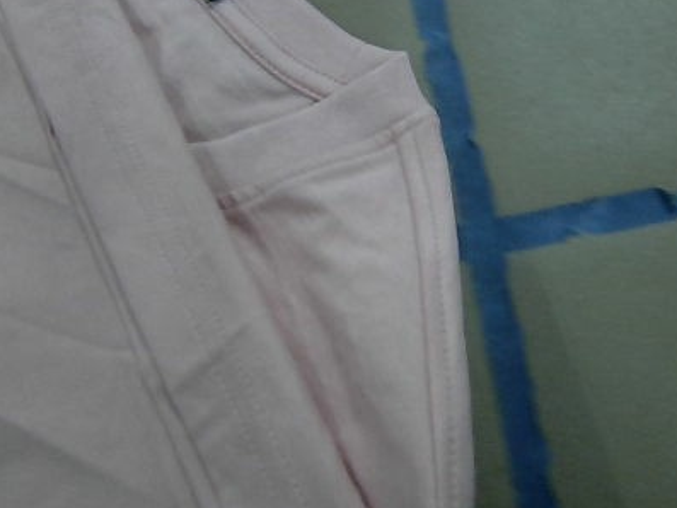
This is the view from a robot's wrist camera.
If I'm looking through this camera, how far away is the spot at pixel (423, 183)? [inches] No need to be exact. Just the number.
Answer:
8
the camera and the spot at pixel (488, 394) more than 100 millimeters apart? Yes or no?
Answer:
yes
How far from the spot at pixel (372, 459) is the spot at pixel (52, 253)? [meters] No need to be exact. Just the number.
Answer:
0.10
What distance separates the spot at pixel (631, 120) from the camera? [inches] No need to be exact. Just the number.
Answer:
8
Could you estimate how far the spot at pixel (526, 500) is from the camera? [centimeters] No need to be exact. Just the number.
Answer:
19
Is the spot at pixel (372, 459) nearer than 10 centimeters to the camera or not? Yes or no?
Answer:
no
